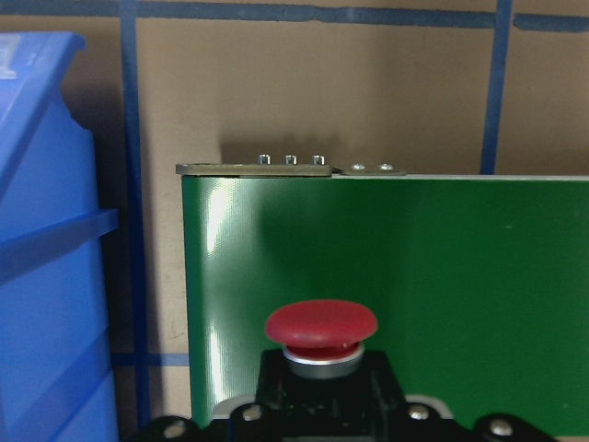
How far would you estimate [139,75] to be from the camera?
278mm

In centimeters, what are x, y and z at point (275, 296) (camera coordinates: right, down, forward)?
(-1.2, 4.0, 23.2)

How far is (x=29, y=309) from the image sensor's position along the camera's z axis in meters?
0.21

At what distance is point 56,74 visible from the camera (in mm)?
214

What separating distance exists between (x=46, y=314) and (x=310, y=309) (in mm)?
148

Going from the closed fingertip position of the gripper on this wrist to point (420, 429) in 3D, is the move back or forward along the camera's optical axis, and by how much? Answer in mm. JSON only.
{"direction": "back", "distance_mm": 54}

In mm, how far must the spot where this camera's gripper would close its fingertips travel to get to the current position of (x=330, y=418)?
21

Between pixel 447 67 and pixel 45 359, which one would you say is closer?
pixel 45 359

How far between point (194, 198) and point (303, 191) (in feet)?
0.19

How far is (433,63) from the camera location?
0.28 meters

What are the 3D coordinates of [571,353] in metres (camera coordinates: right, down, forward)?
(0.157, 0.074, 0.243)

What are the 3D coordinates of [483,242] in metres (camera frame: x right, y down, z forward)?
(0.101, 0.011, 0.230)

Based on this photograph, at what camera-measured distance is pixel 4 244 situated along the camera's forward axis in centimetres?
17.8

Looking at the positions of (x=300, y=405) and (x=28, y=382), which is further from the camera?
(x=28, y=382)

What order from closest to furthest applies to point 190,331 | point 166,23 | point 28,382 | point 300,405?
point 300,405 < point 28,382 < point 190,331 < point 166,23

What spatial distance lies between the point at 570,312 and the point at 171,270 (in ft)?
0.82

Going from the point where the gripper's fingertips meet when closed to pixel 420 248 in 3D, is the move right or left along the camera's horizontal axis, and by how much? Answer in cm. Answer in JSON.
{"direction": "right", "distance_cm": 5.4}

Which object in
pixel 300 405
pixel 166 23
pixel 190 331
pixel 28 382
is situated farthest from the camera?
pixel 166 23

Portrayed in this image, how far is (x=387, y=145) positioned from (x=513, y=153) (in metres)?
0.09

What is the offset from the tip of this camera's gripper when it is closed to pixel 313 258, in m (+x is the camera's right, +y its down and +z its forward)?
(-0.004, -0.038, 0.068)

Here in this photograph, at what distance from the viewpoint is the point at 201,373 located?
0.24 m

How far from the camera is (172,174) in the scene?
29.0cm

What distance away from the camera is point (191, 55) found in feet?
0.91

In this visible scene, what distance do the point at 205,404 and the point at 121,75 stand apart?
0.21 metres

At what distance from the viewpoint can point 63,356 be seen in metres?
0.24

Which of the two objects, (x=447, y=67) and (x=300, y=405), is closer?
(x=300, y=405)

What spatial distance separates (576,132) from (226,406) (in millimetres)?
282
